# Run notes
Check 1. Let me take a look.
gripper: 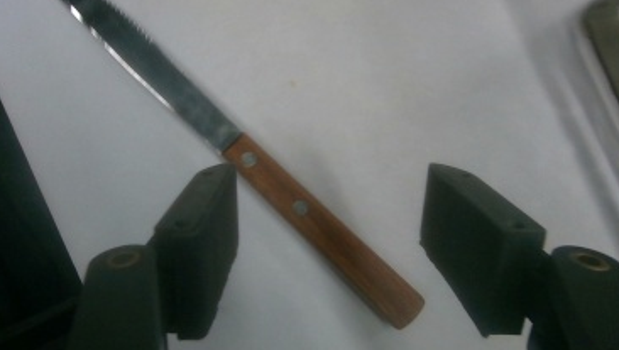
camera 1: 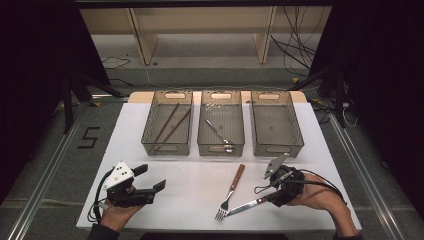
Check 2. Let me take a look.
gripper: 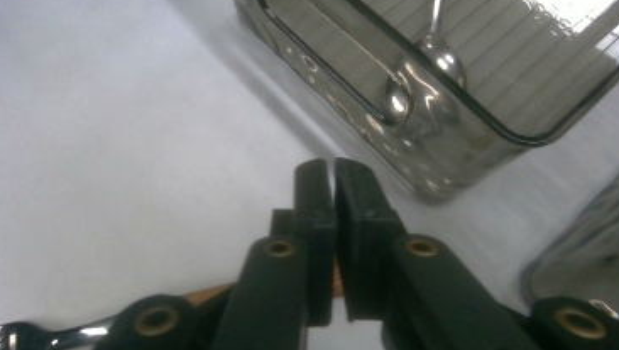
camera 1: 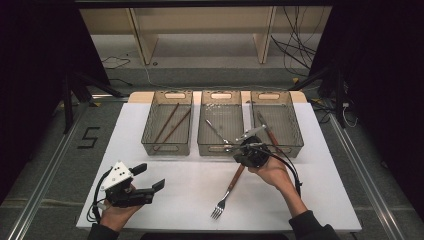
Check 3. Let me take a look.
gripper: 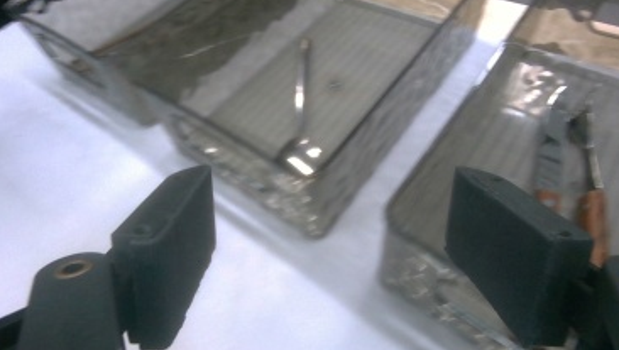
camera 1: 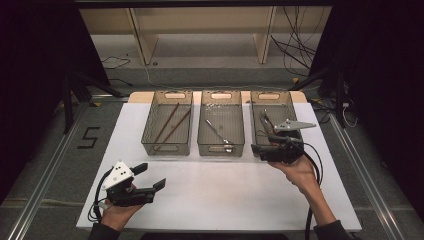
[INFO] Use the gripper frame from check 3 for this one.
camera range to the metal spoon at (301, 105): 12 inches
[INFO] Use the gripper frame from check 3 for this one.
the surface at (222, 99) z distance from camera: 13 inches
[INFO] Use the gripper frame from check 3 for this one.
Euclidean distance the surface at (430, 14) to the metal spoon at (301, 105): 7 inches
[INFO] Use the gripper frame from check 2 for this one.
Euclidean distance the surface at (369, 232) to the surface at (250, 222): 4 inches
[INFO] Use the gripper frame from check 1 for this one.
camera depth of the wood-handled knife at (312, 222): 6 inches
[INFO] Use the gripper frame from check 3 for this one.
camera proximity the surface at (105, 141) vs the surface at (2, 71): The surface at (105, 141)
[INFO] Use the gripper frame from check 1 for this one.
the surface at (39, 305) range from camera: 6 inches
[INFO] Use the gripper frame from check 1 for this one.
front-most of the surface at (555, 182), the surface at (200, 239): The surface at (200, 239)
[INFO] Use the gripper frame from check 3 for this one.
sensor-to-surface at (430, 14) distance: 14 inches
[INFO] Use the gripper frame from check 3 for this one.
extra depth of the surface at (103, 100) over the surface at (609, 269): 10 inches
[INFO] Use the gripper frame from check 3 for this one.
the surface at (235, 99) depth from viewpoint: 13 inches
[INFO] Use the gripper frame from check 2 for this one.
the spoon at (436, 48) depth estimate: 7 inches
